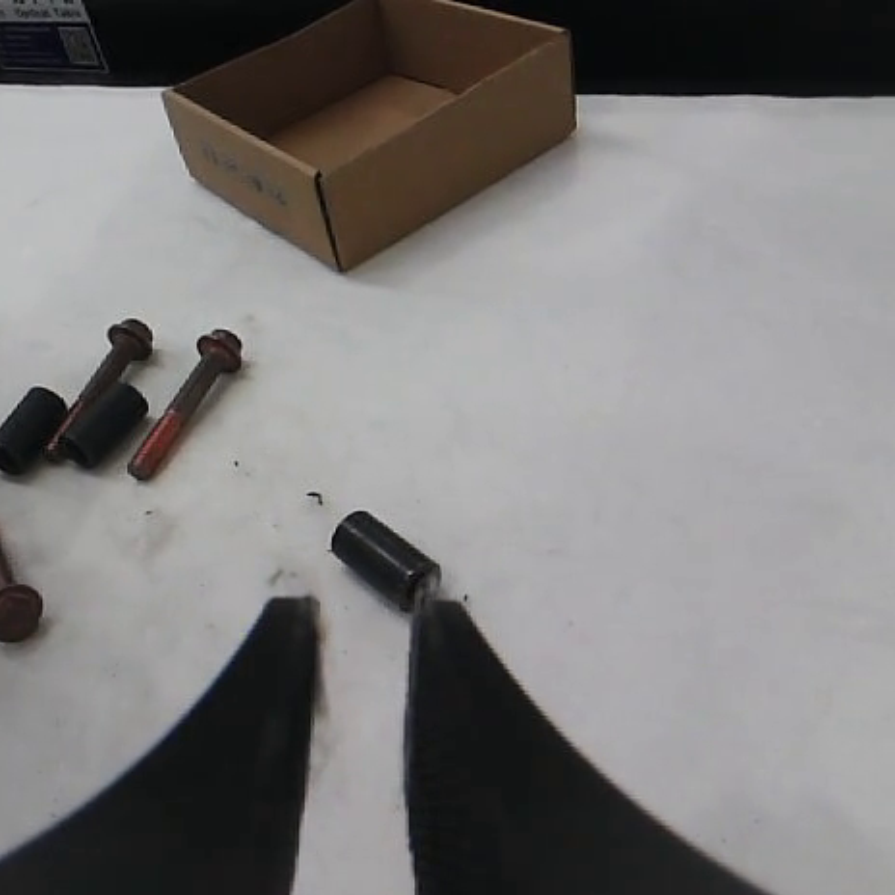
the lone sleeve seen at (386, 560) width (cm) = 1.8
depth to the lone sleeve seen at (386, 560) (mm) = 285
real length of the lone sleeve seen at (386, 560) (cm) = 3.7
